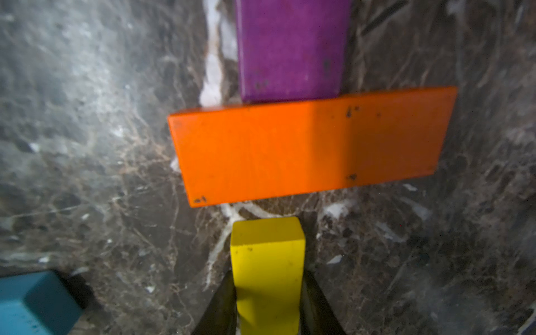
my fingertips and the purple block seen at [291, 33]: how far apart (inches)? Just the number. 3.8
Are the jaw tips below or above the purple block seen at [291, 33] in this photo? below
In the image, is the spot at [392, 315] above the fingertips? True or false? false
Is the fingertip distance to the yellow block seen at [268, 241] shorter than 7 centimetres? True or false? true
